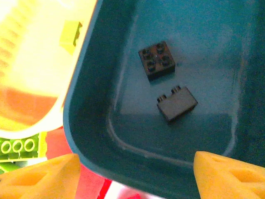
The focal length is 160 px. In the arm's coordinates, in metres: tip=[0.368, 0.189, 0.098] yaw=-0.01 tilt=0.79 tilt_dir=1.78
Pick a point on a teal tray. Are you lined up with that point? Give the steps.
Teal tray: pixel (103, 137)
Spot straight below the gripper: (152, 157)
Offset right in the image ≈ -0.048 m
Offset up in the image ≈ 0.022 m
Image right, in the arm's axes = (cos(yaw), sin(yaw)) = (cos(-0.01), sin(-0.01)) = (1.000, -0.010)
Image up, in the arm's axes = (-sin(yaw), cos(yaw)) = (0.010, 1.000)
Move = offset right * image right + offset up * image up = -0.048 * (1.000, -0.010) + 0.022 * (0.010, 1.000) = (-0.048, 0.022) m
Goal = tip + move = (0.368, 0.189) + (-0.048, 0.022) = (0.320, 0.211) m
Distance to move = sqrt((-0.048)^2 + 0.022^2) = 0.053 m
Lined up (within 0.02 m)? 0.053 >= 0.02, so no
